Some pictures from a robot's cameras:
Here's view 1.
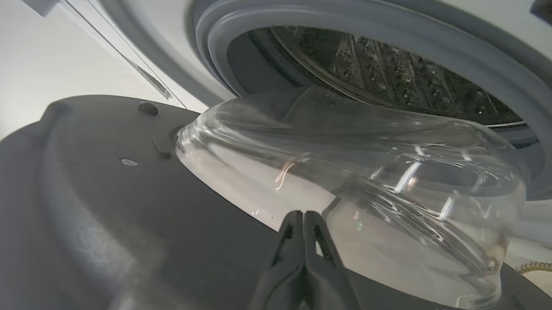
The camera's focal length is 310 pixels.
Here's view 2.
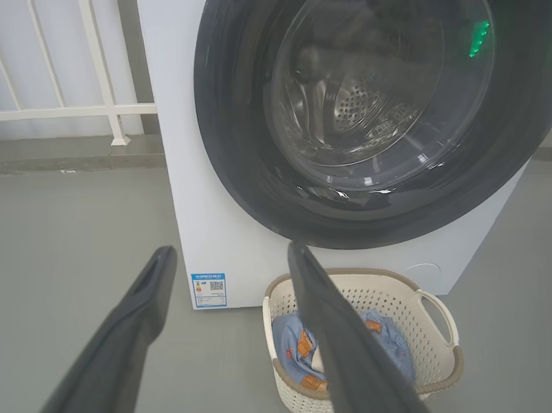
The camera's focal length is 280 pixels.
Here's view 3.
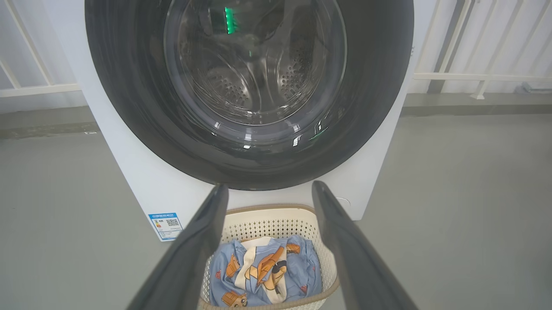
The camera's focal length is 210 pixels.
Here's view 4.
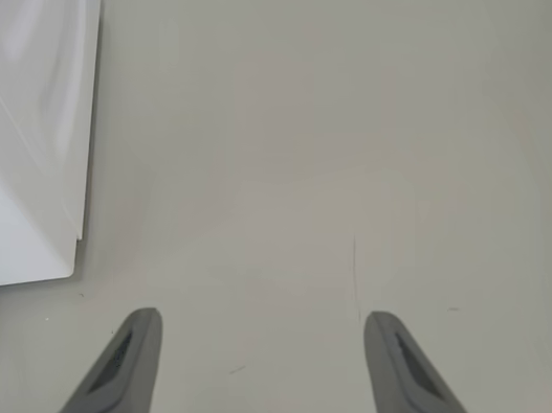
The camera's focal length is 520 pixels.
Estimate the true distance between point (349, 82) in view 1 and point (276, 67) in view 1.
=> My estimate is 107 millimetres.
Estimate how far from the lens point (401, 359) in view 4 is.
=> Its depth is about 92 millimetres.
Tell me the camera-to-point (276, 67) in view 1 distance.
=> Point (276, 67) in view 1 sits about 344 millimetres away.
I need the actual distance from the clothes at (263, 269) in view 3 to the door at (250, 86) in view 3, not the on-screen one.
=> Close to 368 millimetres.
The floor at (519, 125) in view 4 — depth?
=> 514 millimetres.
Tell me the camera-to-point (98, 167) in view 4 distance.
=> 498 millimetres or so.
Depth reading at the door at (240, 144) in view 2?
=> It's about 372 millimetres away.
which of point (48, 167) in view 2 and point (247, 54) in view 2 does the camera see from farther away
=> Point (48, 167) in view 2, by depth.
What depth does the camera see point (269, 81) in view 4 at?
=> Looks like 563 millimetres.
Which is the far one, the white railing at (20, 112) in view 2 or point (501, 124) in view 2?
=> The farther one is the white railing at (20, 112) in view 2.
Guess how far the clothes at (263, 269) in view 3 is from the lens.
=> It's about 435 millimetres away.
